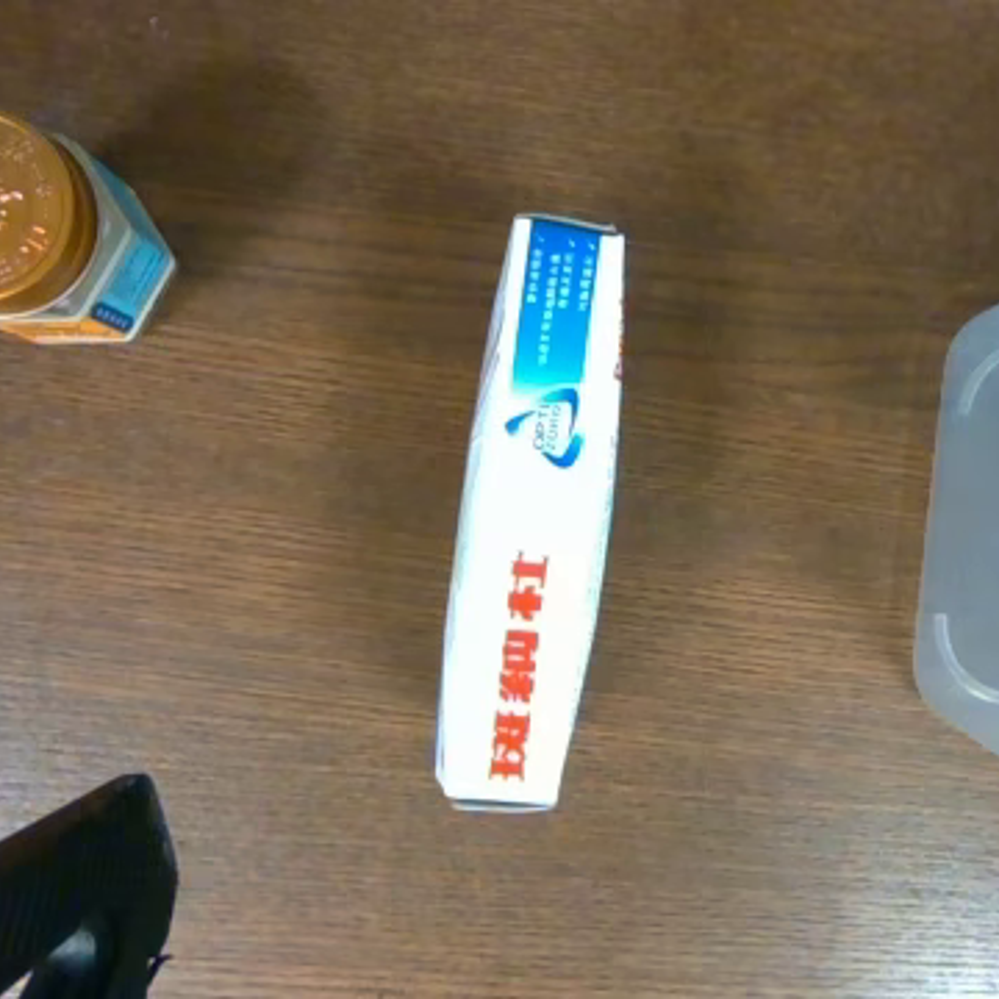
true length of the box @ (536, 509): 0.12 metres.
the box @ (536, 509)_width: 0.03 metres.
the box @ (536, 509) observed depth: 0.19 metres.
